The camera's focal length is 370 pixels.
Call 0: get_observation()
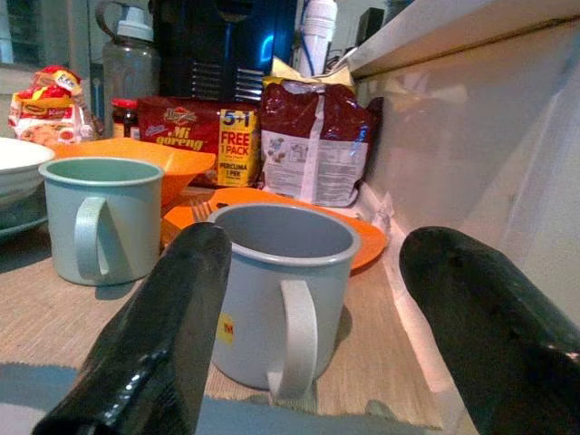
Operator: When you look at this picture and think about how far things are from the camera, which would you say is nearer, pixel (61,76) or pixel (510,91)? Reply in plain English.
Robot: Pixel (510,91), by the look of it.
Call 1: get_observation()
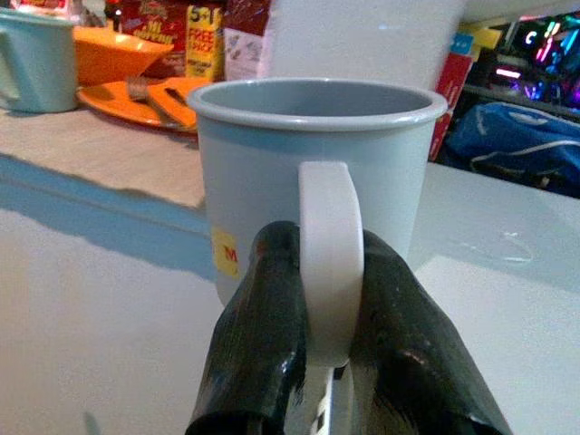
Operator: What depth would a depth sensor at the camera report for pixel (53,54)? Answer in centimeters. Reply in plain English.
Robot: The depth is 32.2 centimeters.
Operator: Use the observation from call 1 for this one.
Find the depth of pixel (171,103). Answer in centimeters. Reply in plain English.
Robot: Roughly 42.7 centimeters.
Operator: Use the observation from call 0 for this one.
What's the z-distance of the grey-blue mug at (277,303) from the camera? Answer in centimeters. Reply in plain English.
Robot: Approximately 17.0 centimeters.
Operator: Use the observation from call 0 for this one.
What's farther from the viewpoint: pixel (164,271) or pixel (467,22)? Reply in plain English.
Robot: It's pixel (467,22).
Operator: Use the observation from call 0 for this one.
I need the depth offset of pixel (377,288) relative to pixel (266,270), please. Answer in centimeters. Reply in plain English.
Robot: Pixel (377,288) is 13.1 centimeters farther back.
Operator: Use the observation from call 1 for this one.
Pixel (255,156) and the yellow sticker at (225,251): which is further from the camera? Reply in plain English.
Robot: It's the yellow sticker at (225,251).
